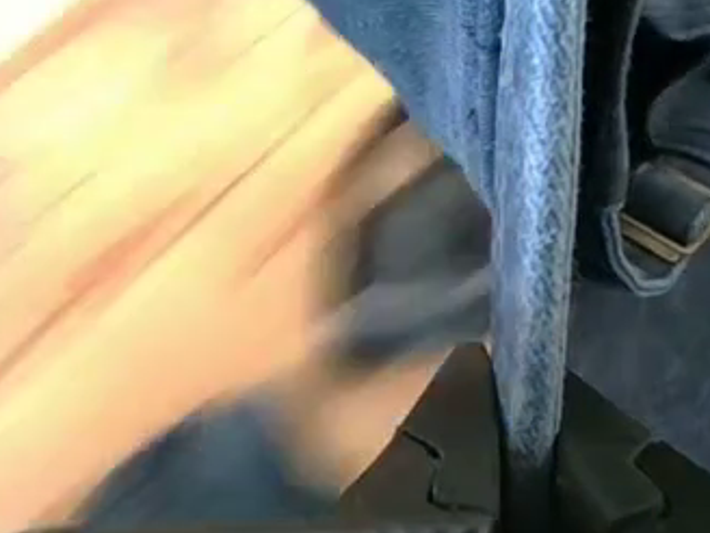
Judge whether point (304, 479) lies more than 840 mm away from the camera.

No.

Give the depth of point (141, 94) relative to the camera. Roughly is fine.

It's roughly 416 mm from the lens.

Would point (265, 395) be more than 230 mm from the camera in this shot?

Yes.

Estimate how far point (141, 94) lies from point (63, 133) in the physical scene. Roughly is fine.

Just about 48 mm.

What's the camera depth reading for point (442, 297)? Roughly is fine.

That's 428 mm.

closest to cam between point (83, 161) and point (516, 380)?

Point (516, 380), by the look of it.

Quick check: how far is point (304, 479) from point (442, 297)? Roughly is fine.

My estimate is 135 mm.

